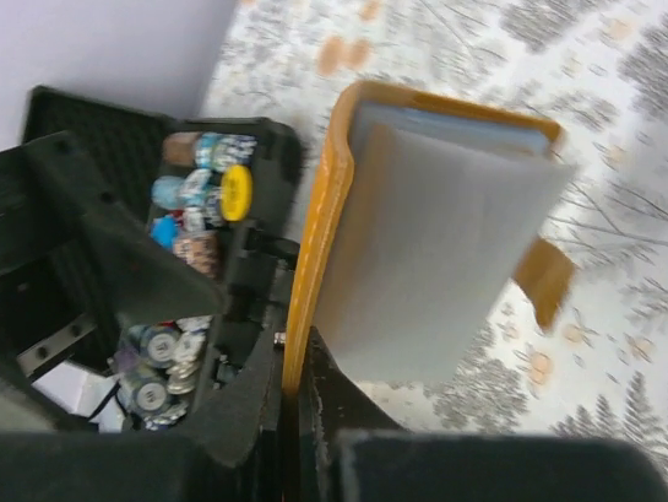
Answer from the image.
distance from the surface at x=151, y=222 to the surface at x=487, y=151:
54.7 cm
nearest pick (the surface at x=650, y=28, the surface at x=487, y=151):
The surface at x=487, y=151
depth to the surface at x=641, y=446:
25.7 cm
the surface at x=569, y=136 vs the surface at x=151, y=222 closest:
The surface at x=569, y=136
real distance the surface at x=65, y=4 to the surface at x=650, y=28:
65.1 cm
